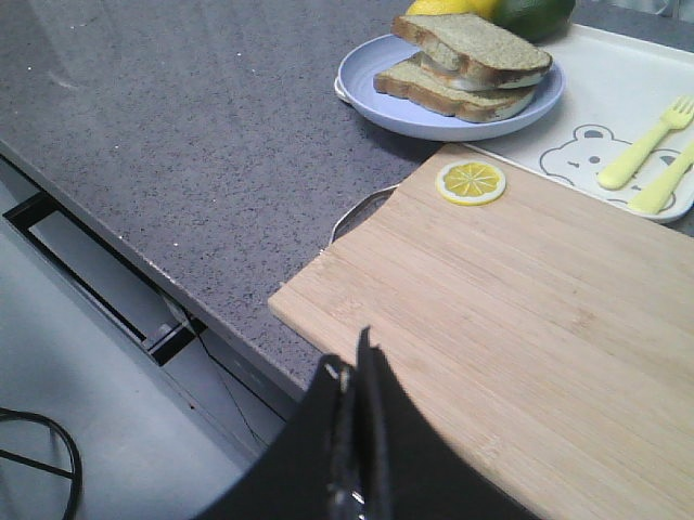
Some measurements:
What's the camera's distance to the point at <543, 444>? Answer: Approximately 305 millimetres.
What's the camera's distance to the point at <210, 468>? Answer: Approximately 1213 millimetres.
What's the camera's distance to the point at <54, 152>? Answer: Approximately 591 millimetres.
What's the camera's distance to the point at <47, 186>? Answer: Approximately 571 millimetres.
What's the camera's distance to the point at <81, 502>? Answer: Approximately 1191 millimetres.
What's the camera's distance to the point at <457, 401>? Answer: Approximately 329 millimetres.
